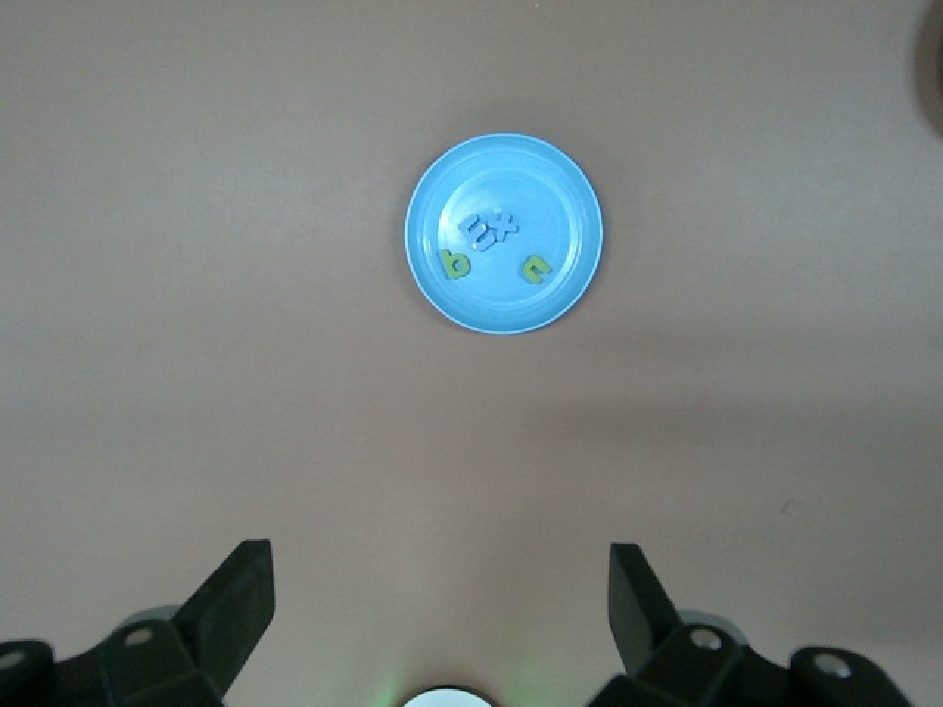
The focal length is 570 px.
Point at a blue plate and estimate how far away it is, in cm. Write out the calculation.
Pixel: (503, 217)
Endpoints: (503, 134), (503, 333)
Span in pixels = 333 − 134 = 199 px
True span ≈ 19.8 cm
Distance = focal length × true span / span in pixels = 570 × 19.8 / 199 = 56.7 cm
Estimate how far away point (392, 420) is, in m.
0.638
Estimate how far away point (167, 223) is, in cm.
60.5
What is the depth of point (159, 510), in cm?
66.3
